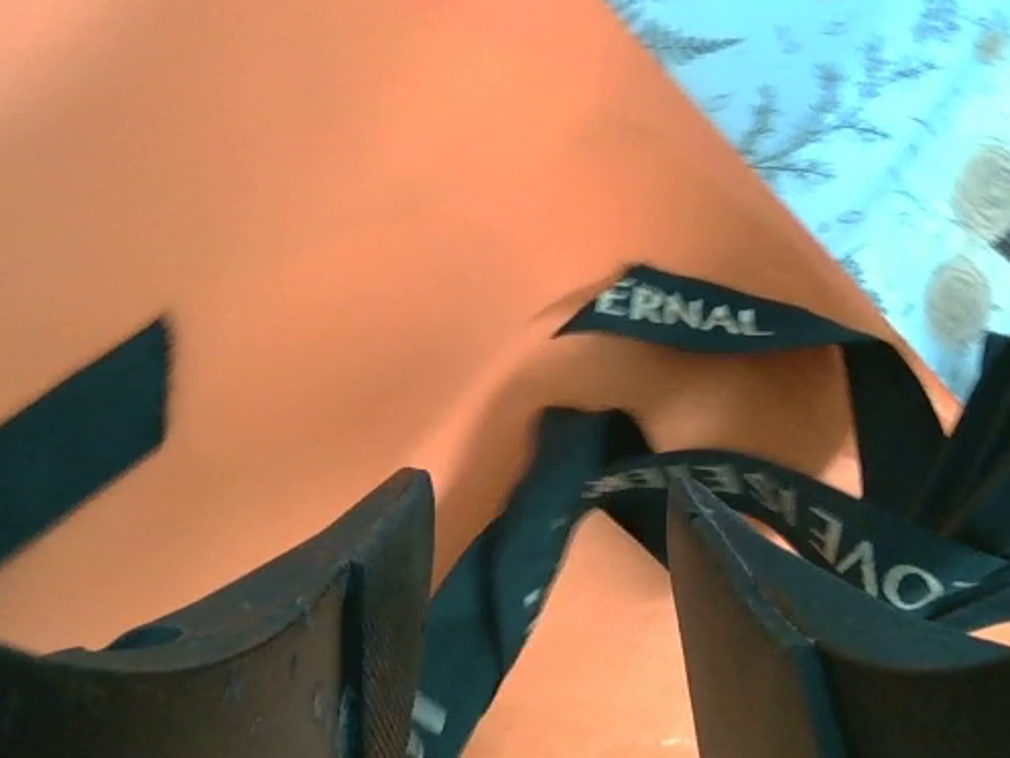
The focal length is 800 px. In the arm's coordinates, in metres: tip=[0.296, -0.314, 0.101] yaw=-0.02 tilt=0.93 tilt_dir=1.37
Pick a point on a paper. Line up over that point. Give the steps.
Paper: at (285, 206)
Going straight down, the gripper lands at: (496, 470)
Gap right in the image ≈ -0.052 m
Gap up in the image ≈ 0.064 m
Image right, in the arm's axes = (cos(yaw), sin(yaw)) = (cos(-0.02), sin(-0.02)) = (1.000, -0.020)
Image up, in the arm's axes = (-sin(yaw), cos(yaw)) = (0.020, 1.000)
Move = gap right × image right + gap up × image up = -0.052 × (1.000, -0.020) + 0.064 × (0.020, 1.000) = (-0.051, 0.065) m
New position = tip + move = (0.296, -0.314) + (-0.051, 0.065) = (0.245, -0.249) m
Length of the move = √((-0.051)² + 0.065²) = 0.083 m
Lined up to begin with (within 0.02 m)? 0.083 ≥ 0.02, so no
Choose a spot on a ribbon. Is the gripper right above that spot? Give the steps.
Ribbon: at (696, 318)
Going straight down, the gripper lands at: (496, 470)
Gap right in the image ≈ 0.050 m
Gap up in the image ≈ 0.040 m
Image right, in the arm's axes = (cos(yaw), sin(yaw)) = (cos(-0.02), sin(-0.02)) = (1.000, -0.020)
Image up, in the arm's axes = (-sin(yaw), cos(yaw)) = (0.020, 1.000)
Move = gap right × image right + gap up × image up = 0.050 × (1.000, -0.020) + 0.040 × (0.020, 1.000) = (0.051, 0.039) m
New position = tip + move = (0.296, -0.314) + (0.051, 0.039) = (0.347, -0.275) m
Length of the move = √(0.051² + 0.039²) = 0.064 m
Lined up (within 0.02 m)? 0.064 ≥ 0.02, so no
